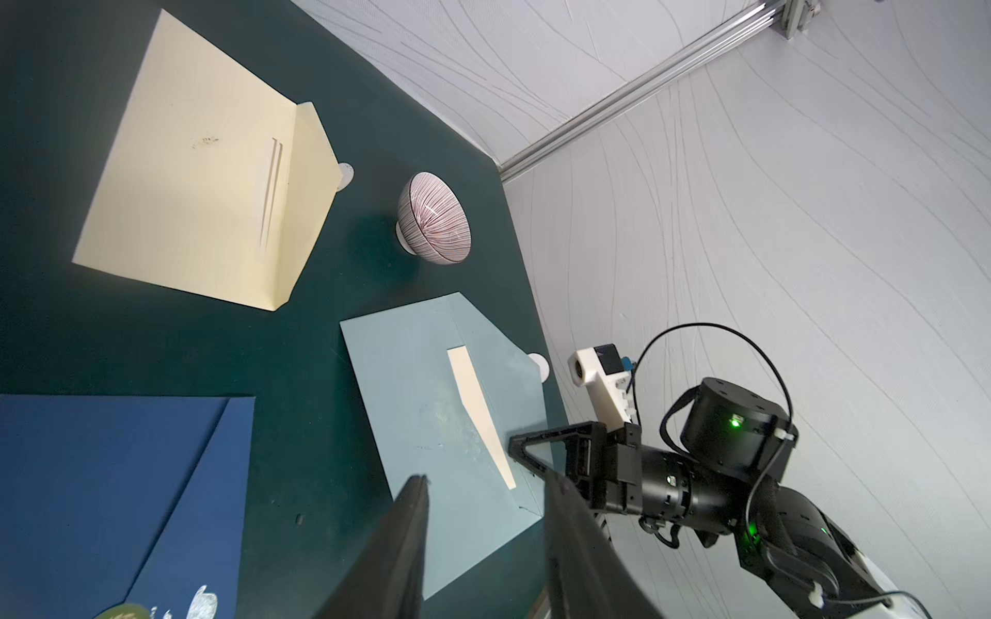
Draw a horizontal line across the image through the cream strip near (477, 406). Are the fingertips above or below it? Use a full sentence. The fingertips appear below the cream strip near (477, 406) in the image.
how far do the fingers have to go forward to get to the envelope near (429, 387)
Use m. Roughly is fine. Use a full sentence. The forward distance from the fingertips along the approach axis to the envelope near (429, 387) is 0.20 metres.
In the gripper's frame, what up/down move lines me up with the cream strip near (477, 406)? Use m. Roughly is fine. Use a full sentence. In the gripper's frame, the vertical correction needed to align with the cream strip near (477, 406) is 0.15 metres down.
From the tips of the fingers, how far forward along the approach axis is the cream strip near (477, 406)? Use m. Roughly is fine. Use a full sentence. The forward distance from the fingertips along the approach axis to the cream strip near (477, 406) is 0.19 metres.
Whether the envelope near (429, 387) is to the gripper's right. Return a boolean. False
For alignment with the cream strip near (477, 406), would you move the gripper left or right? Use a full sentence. With respect to the fingers, the cream strip near (477, 406) is located on the left.
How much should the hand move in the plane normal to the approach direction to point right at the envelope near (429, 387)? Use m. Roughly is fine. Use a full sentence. To line the gripper up with the envelope near (429, 387) in its own frame, it should move 0.06 metres left and 0.13 metres down.
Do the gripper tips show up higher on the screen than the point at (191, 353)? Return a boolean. False.
